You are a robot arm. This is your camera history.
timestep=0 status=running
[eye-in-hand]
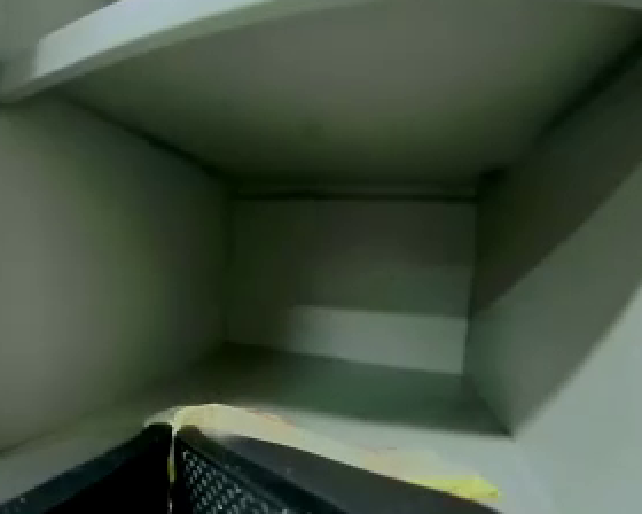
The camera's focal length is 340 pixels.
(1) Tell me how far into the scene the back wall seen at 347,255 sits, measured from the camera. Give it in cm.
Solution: The distance between the lens and the back wall seen at 347,255 is 43.6 cm.
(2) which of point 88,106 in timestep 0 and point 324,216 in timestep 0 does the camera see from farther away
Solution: Given point 88,106 in timestep 0 and point 324,216 in timestep 0, the farther one from the lens is point 324,216 in timestep 0.
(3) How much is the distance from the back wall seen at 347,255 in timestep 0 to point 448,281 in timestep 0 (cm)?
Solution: Straight-line distance, the back wall seen at 347,255 in timestep 0 to point 448,281 in timestep 0: 11.9 cm.
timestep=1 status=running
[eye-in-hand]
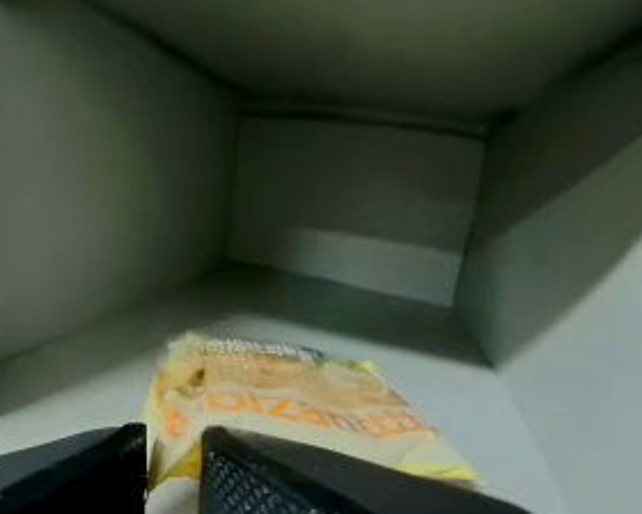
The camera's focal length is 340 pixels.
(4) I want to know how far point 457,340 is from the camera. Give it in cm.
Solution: Measured from the camera, point 457,340 is 33.3 cm away.
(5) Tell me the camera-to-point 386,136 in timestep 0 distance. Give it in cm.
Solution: Point 386,136 in timestep 0 appears at a camera distance of 24.8 cm.
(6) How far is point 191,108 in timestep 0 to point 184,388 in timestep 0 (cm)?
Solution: The vector from point 191,108 in timestep 0 to point 184,388 in timestep 0 has a length of 23.1 cm.
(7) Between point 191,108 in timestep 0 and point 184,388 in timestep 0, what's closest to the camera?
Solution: Comparing point 191,108 in timestep 0 with point 184,388 in timestep 0, the nearer to the camera is point 191,108 in timestep 0.
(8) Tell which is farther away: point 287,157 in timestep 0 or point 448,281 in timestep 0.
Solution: Comparing how far point 287,157 in timestep 0 and point 448,281 in timestep 0 are from the camera, the farther is point 448,281 in timestep 0.
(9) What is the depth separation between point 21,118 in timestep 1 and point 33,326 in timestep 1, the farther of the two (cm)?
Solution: Point 33,326 in timestep 1 sits deeper in the scene than point 21,118 in timestep 1, by 3.0 cm.
